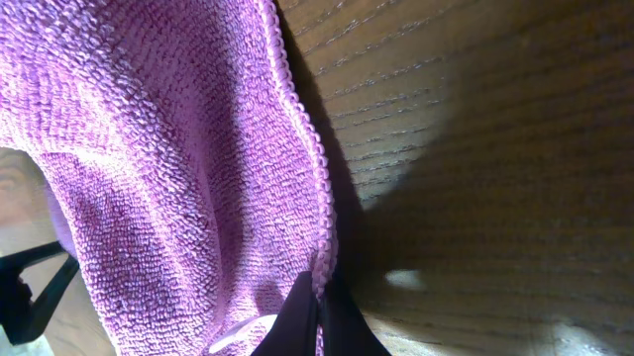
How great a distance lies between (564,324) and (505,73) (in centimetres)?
5.0

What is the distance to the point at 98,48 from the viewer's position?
73 millimetres

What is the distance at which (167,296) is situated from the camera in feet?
0.337

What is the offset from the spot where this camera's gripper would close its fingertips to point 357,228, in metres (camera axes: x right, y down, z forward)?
(0.011, -0.021, -0.011)

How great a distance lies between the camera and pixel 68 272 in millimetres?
235

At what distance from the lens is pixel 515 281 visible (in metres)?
0.065

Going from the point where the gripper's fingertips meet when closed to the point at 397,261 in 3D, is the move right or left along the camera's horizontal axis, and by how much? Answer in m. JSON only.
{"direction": "right", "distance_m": 0.021}

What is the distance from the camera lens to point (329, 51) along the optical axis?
7.2 cm

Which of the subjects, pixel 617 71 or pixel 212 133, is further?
pixel 212 133

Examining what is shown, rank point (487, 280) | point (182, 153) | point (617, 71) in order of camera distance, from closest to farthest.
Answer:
point (617, 71) → point (487, 280) → point (182, 153)

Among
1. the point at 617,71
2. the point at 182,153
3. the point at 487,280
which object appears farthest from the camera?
the point at 182,153

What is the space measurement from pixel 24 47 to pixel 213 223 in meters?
0.065

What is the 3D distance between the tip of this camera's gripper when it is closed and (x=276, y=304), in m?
0.018

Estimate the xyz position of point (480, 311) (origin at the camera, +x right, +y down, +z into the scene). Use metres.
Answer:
(0.037, 0.030, 0.071)

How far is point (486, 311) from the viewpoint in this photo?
0.231 feet

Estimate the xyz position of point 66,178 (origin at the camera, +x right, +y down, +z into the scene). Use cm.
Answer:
(-8.8, 0.1, 11.3)

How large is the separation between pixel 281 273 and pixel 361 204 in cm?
3.9

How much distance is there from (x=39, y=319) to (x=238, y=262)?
217 millimetres

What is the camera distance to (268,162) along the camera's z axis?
93mm

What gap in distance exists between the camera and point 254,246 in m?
0.106

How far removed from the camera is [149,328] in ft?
0.335

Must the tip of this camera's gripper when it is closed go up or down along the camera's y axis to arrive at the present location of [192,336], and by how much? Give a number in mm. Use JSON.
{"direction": "down", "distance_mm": 18}

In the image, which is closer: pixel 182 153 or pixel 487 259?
pixel 487 259

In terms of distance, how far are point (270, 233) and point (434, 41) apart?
2.72 inches

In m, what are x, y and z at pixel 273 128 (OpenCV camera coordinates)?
(-0.011, -0.013, 0.088)

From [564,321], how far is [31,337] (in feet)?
1.017
